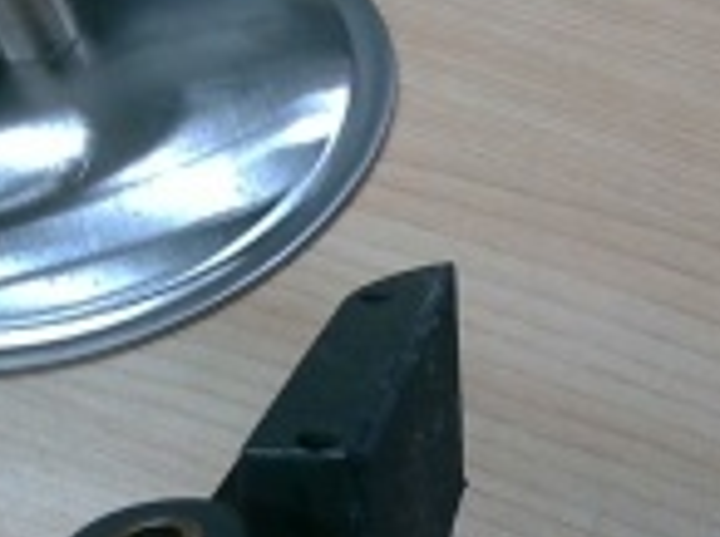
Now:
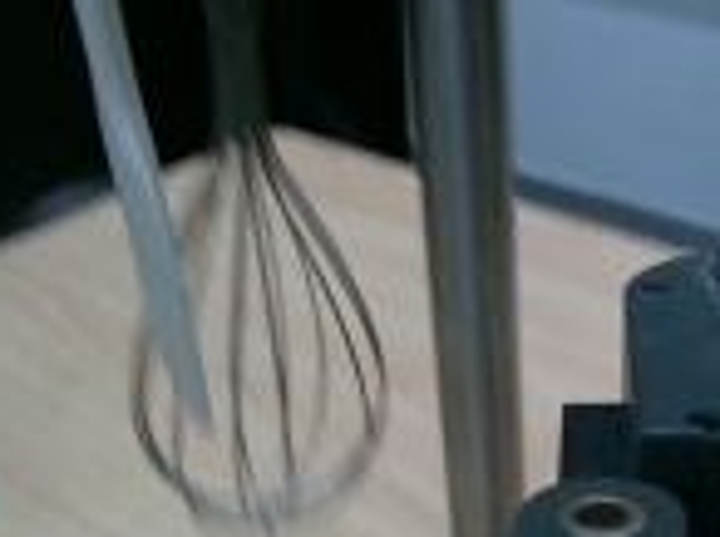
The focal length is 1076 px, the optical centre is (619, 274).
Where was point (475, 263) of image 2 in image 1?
moved
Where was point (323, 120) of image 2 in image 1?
out of view
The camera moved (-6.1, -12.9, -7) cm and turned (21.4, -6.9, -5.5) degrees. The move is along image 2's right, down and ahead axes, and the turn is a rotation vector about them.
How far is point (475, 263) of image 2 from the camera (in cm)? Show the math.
Match in image 1: it moved, so can't triangulate
Estimated depth ≈ 21.6 cm
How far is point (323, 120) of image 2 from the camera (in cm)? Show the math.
Match in image 1: out of view, so can't triangulate
Estimated depth ≈ 172.8 cm
